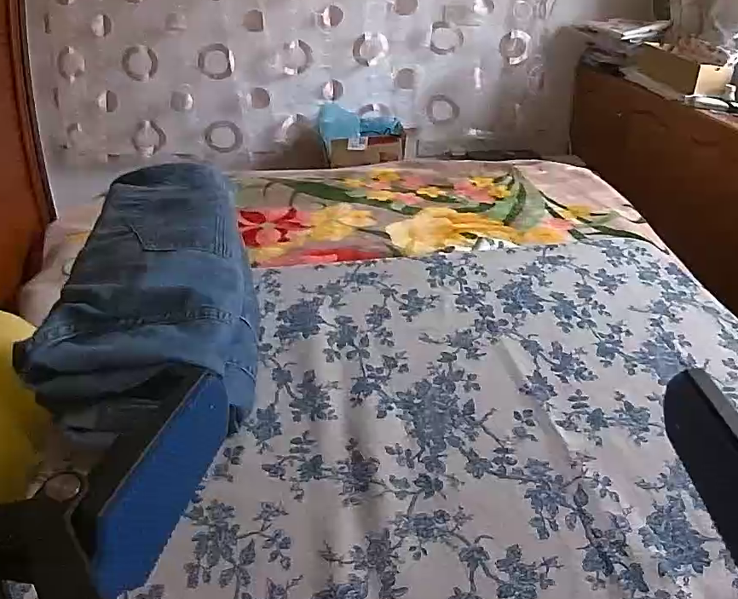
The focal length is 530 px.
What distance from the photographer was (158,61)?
1874 millimetres

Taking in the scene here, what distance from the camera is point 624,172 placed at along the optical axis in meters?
1.979

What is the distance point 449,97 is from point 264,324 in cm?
195.2

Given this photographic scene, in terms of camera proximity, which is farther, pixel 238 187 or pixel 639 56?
pixel 639 56

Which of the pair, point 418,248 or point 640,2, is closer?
point 418,248

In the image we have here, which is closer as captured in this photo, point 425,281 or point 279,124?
point 425,281

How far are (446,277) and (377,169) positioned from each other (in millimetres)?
1061

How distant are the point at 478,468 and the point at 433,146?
2094 mm

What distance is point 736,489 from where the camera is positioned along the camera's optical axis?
71 millimetres

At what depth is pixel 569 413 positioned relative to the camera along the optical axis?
1.220ft

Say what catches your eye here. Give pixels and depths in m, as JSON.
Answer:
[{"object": "jeans", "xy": [159, 279], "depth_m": 0.368}, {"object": "quilt", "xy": [500, 424], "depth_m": 0.368}]

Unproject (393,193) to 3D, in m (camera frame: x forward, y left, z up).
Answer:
(1.383, -0.063, 0.280)

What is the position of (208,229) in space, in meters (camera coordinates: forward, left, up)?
(0.424, 0.135, 0.055)

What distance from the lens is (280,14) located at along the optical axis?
1872 millimetres

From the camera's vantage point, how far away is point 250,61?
6.404 feet

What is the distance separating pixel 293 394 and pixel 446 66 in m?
2.023

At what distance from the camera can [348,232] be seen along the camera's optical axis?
1.191 meters

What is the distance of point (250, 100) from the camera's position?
2.039m
